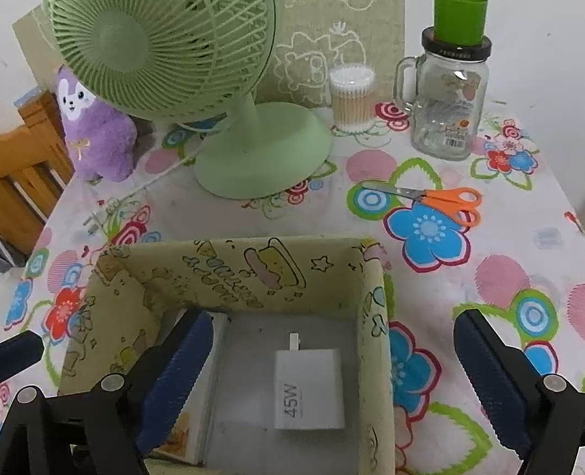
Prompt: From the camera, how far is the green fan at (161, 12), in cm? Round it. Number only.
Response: 17

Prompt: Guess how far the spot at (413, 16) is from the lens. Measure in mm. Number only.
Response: 348

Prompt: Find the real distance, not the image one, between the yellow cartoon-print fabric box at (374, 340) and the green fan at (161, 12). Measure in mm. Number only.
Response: 232

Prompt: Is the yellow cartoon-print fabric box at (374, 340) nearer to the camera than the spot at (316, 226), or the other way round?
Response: yellow cartoon-print fabric box at (374, 340)

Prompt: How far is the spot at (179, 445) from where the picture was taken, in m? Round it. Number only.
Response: 0.20

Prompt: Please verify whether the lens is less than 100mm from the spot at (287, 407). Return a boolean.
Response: false

